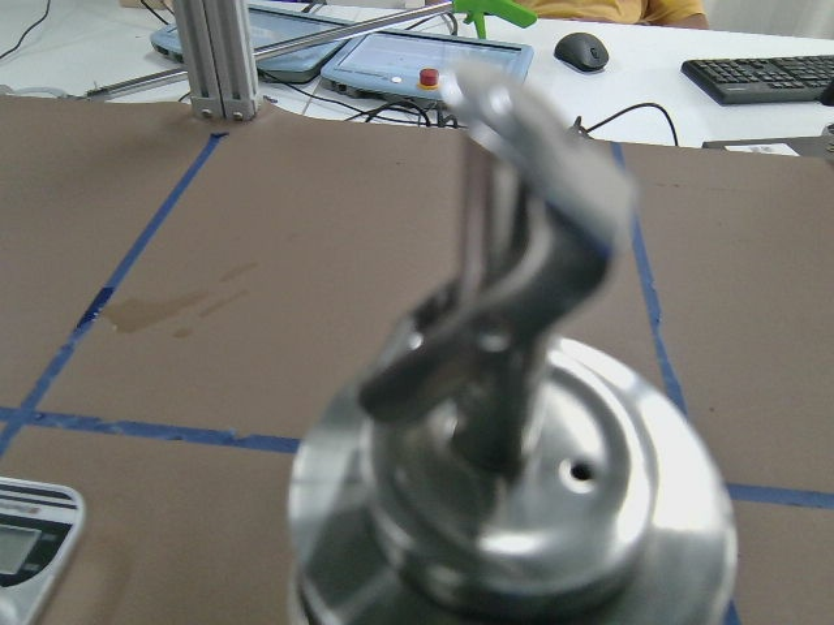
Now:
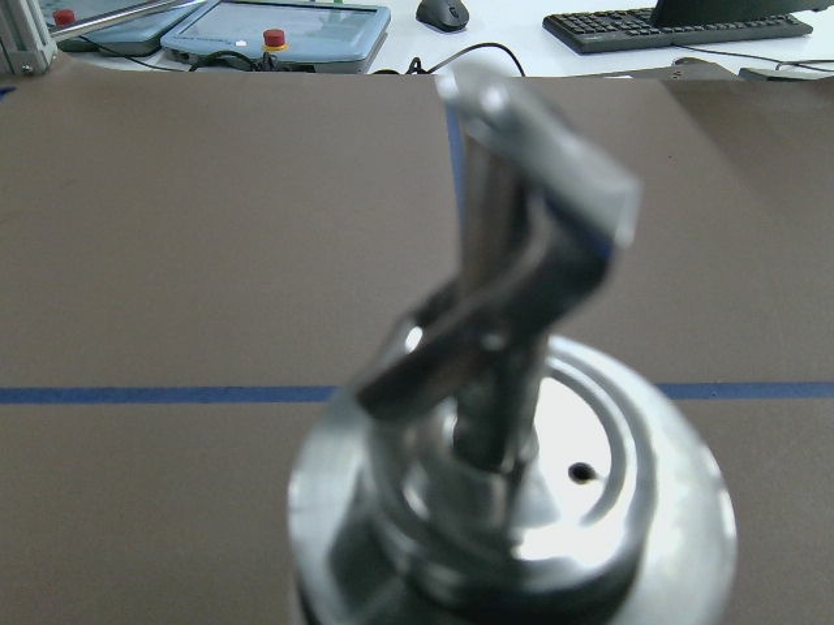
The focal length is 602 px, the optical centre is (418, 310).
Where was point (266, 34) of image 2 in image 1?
[422, 73]
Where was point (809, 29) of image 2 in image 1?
out of view
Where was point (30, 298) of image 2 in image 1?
[283, 351]
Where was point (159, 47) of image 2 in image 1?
[317, 76]
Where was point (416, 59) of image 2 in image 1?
[578, 117]
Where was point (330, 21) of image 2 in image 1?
[472, 57]
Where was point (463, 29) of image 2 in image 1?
[601, 69]
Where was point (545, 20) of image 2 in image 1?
[684, 64]
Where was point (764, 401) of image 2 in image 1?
out of view
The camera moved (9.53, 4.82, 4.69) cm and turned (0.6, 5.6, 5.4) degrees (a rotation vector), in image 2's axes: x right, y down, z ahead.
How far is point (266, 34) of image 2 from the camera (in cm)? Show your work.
In image 1: (422, 73)
Lens distortion: small
Without the rotation = (422, 73) rotated by (-0.6, -5.6, -5.4) degrees = (341, 82)
Disparity in x = 341 − 266 = 75 px
Pixels from centre = 341 − 418 = -77 px
Depth = (focal length × move right − pixels from centre × move ahead) ÷ disparity = (602 × 9.53 − (-77) × 4.69) ÷ 75 = (5737.06 − (-361.13)) ÷ 75 = 6098.19 ÷ 75 = 81.3 cm
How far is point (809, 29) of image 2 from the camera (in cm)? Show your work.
In image 1: out of view, so can't triangulate
Depth by eye ≈ 100.8 cm
